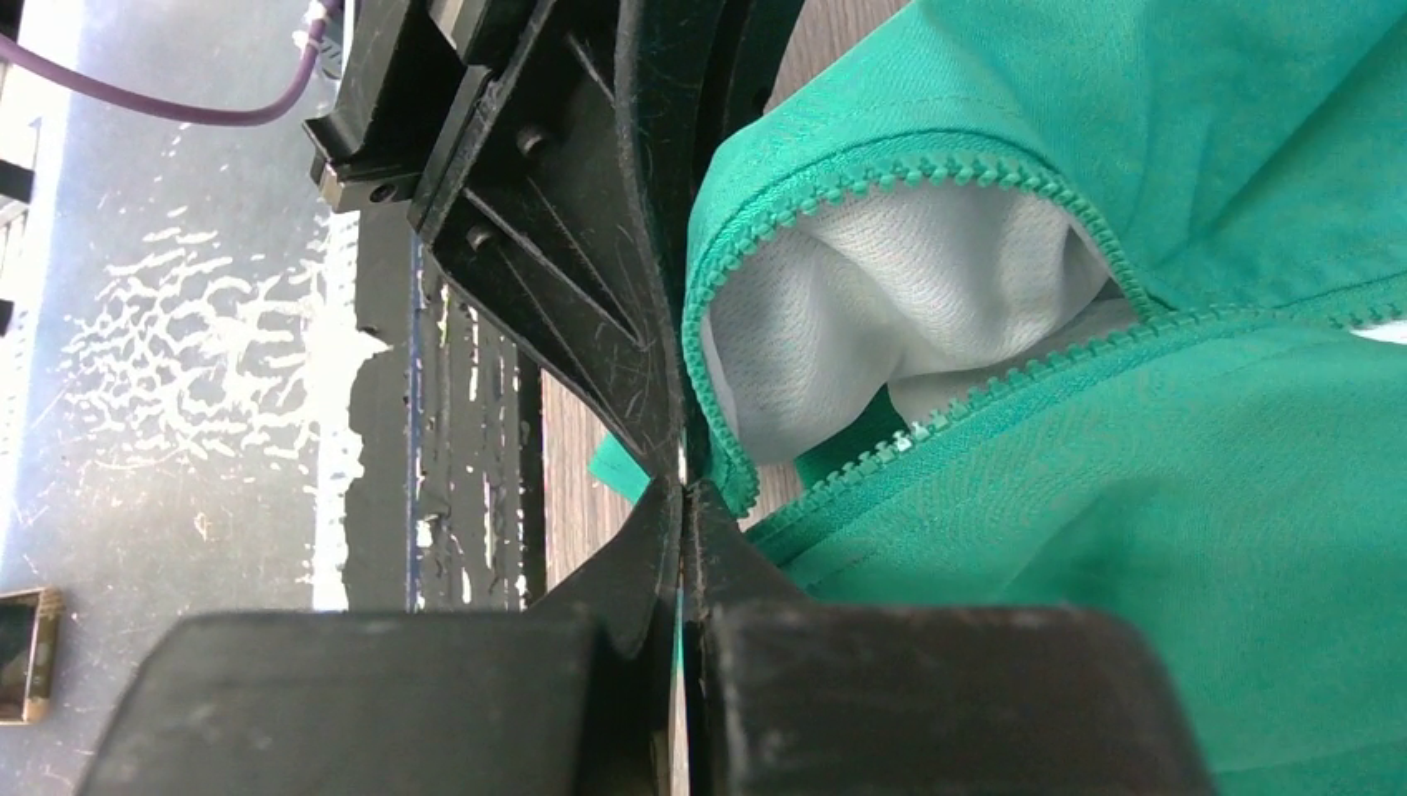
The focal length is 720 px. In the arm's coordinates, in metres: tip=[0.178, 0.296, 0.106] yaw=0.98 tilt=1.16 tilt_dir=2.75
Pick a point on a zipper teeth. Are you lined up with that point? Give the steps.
Zipper teeth: at (1004, 173)
Going straight down, the gripper lands at: (810, 526)
Error right in the picture ≈ 0.068 m
Error up in the picture ≈ 0.036 m
Picture right, in the arm's axes = (cos(yaw), sin(yaw)) = (cos(0.98), sin(0.98)) = (0.557, 0.830)
Picture up, in the arm's axes = (-sin(yaw), cos(yaw)) = (-0.830, 0.557)
Move = error right × picture right + error up × picture up = 0.068 × (0.557, 0.830) + 0.036 × (-0.830, 0.557) = (0.008, 0.076) m
Target = tip + move = (0.178, 0.296) + (0.008, 0.076) = (0.186, 0.372) m
Length of the move = √(0.008² + 0.076²) = 0.076 m
Lined up (within 0.02 m)? 0.076 ≥ 0.02, so no
